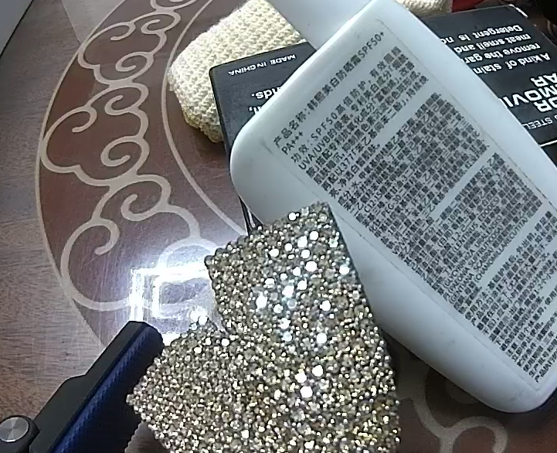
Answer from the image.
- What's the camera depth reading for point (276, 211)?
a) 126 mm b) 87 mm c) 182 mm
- b
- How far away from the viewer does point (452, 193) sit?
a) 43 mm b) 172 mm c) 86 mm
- c
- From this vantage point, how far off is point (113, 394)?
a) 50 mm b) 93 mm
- b
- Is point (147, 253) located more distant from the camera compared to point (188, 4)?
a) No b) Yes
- a
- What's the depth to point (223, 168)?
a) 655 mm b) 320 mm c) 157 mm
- c
